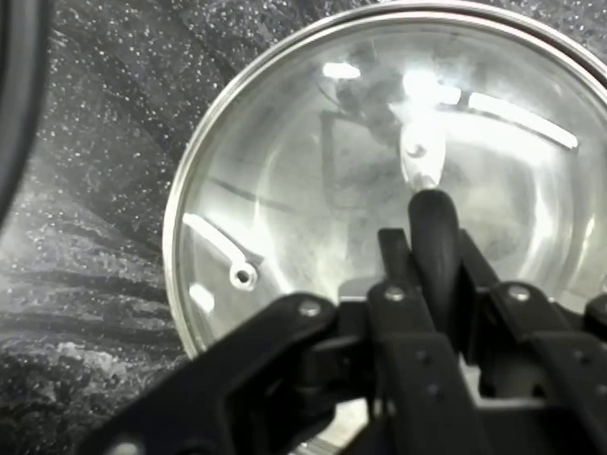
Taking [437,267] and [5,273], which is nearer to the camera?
[437,267]

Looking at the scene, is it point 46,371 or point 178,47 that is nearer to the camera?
point 178,47

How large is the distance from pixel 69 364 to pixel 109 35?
180 millimetres

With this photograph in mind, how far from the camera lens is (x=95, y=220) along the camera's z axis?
0.315m

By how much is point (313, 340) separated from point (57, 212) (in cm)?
24.3

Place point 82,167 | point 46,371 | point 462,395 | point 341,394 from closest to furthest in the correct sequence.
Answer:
1. point 462,395
2. point 341,394
3. point 82,167
4. point 46,371

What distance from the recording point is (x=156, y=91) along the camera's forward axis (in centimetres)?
29.7

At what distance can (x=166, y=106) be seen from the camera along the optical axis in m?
0.298

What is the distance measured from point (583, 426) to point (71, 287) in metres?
0.292

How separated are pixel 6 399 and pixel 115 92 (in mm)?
186

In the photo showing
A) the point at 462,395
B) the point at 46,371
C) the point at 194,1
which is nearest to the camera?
the point at 462,395

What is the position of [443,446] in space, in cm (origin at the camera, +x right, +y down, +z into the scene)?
(1.8, 2.8, 7.7)

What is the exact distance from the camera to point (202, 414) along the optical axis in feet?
0.302

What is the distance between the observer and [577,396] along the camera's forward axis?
3.50 inches

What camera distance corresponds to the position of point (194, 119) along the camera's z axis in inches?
11.77

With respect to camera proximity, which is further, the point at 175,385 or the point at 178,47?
the point at 178,47

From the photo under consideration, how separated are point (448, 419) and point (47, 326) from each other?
0.297 metres

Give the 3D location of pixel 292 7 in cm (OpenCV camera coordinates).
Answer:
(-0.5, -10.7, 28.3)

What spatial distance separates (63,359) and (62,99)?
0.468 ft

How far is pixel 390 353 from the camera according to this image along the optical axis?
10.0 cm

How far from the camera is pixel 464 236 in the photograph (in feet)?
0.520

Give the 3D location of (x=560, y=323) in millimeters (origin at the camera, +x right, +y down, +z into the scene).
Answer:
(49, 19, 114)

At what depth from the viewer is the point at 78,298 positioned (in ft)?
1.067
